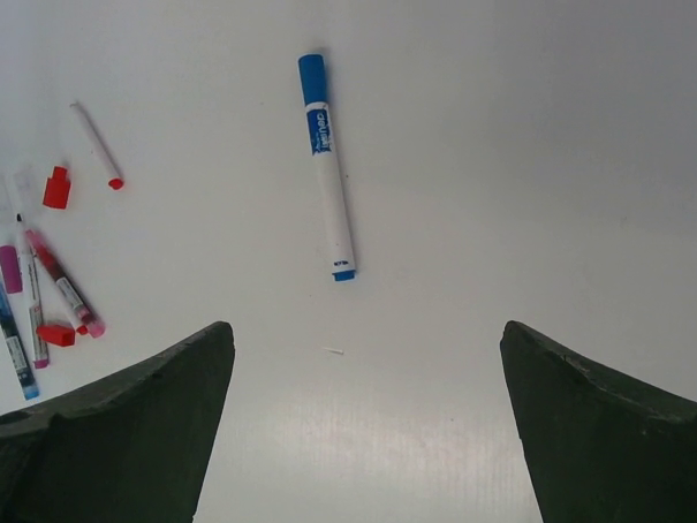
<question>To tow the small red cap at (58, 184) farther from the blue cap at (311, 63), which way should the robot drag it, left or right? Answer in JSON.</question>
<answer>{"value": "left"}</answer>
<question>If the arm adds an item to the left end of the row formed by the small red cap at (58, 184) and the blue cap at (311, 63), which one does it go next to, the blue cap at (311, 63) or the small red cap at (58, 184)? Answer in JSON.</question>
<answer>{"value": "the small red cap"}</answer>
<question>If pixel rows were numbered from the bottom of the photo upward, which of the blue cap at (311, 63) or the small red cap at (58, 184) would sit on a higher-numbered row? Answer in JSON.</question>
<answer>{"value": "the blue cap"}</answer>
